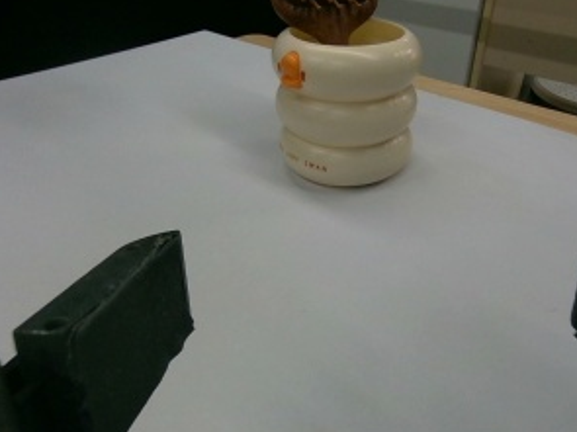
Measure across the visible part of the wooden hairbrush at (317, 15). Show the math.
Actual span ≈ 6.3 cm
Opposite edges: (278, 15), (370, 15)
Span in the image = 370 − 278 = 92 px
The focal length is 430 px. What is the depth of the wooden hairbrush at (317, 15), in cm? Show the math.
Distance = focal length × actual span ÷ span in the image = 430 × 6.3 ÷ 92 = 29.4 cm
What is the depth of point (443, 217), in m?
0.287
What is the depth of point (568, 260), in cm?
25.5
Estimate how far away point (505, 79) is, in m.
1.710
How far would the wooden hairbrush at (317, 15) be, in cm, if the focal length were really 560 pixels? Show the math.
Distance = focal length × actual span ÷ span in the image = 560 × 6.3 ÷ 92 = 38.3 cm
